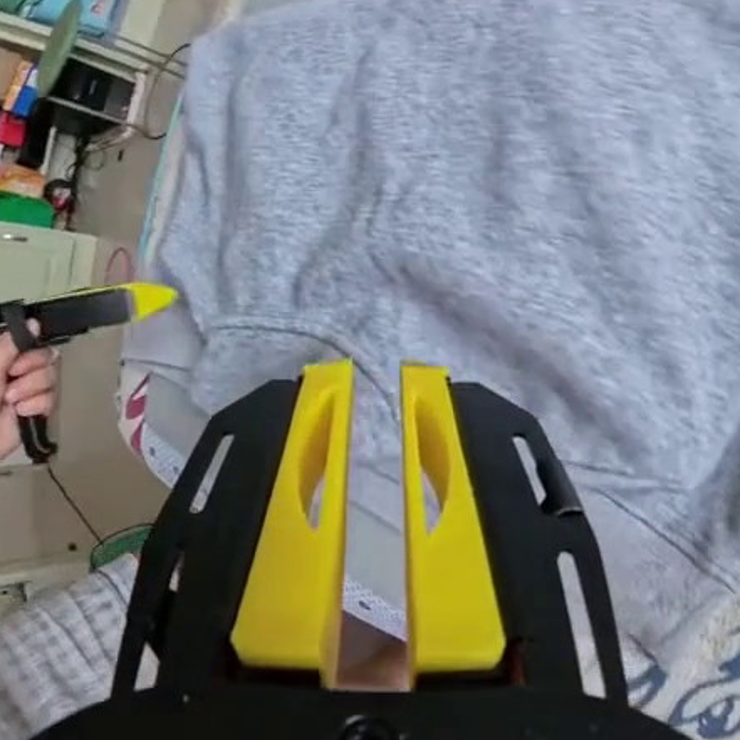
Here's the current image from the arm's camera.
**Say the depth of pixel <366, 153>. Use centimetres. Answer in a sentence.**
Pixel <366, 153> is at a depth of 30.5cm.

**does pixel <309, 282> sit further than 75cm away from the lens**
no

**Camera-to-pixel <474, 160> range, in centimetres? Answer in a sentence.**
Pixel <474, 160> has a depth from the camera of 26.2cm.

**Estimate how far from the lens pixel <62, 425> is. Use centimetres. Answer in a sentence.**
The image puts pixel <62, 425> at a depth of 204.4cm.

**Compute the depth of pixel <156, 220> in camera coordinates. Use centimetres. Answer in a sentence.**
The camera sees pixel <156, 220> at a depth of 48.6cm.

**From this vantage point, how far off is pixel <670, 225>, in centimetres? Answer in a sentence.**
Measured from the camera, pixel <670, 225> is 20.2cm away.

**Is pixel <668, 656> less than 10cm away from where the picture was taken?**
no

